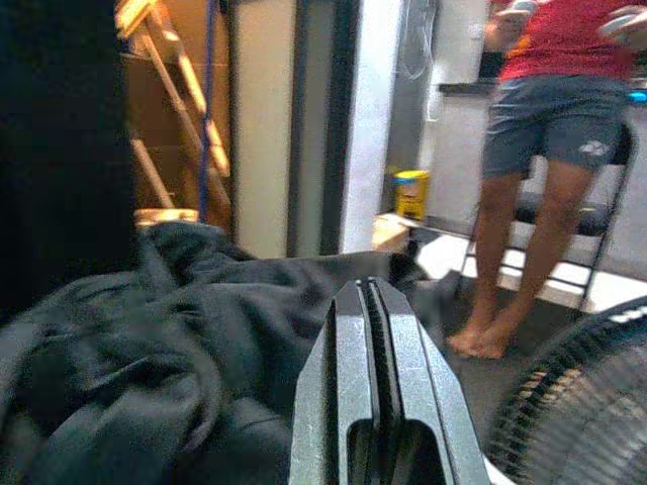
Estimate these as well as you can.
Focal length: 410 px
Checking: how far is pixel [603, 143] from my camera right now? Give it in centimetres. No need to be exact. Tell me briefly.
103 centimetres from the camera.
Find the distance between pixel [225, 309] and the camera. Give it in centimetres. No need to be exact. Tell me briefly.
Roughly 22 centimetres.
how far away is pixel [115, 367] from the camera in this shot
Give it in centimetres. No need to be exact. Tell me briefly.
Roughly 19 centimetres from the viewpoint.
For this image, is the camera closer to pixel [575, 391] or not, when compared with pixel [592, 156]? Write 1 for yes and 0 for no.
1
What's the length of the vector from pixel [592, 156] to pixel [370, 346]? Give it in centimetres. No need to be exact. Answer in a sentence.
My estimate is 119 centimetres.
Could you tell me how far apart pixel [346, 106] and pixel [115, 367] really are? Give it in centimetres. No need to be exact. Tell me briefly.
About 94 centimetres.
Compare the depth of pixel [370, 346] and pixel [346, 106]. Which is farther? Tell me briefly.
Farther: pixel [346, 106]
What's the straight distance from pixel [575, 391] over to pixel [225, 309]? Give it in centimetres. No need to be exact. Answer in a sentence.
It's about 26 centimetres.
